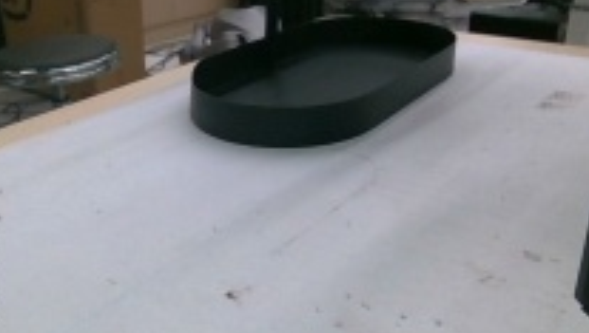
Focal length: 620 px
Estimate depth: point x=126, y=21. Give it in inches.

89.3 in

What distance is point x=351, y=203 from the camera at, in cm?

36.0 cm

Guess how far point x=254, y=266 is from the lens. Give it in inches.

11.9 in

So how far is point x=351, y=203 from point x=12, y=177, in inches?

8.6 in

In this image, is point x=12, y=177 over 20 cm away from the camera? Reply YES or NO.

YES

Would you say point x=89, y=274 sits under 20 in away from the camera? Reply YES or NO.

YES

